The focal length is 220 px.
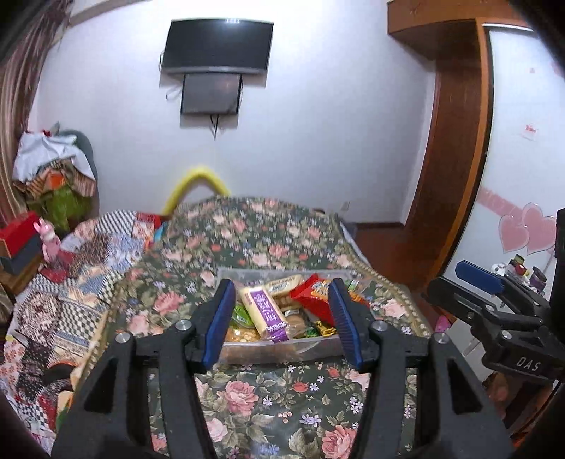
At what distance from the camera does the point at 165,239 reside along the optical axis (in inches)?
24.52

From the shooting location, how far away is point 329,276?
1.357 ft

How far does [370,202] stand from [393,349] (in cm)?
217.9

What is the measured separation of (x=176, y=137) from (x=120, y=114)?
0.508 metres

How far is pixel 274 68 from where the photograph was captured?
123.1 centimetres

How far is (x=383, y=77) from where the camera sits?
142.4 cm

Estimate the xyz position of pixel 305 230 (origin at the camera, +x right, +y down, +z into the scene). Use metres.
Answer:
(0.080, 0.006, 0.775)

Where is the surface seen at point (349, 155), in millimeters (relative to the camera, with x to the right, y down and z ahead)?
(564, -620, 1729)

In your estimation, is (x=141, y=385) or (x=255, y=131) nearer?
(x=141, y=385)

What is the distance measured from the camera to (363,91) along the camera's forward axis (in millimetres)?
1463

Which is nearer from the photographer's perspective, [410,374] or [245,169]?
[410,374]

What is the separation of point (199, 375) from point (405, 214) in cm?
249.9

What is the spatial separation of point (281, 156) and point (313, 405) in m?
1.571

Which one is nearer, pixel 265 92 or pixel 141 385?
pixel 141 385

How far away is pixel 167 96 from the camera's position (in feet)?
3.689

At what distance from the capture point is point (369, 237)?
2061 millimetres

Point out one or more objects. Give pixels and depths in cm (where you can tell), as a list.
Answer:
- patchwork quilt [78,282]
- purple label [265,312]: 29.0 cm
- wooden wardrobe [456,141]: 141.4 cm
- clear plastic box [275,351]
- red snack bag [312,294]: 31.2 cm
- floral bedspread [268,399]: 23.8 cm

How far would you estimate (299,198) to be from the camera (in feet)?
5.917
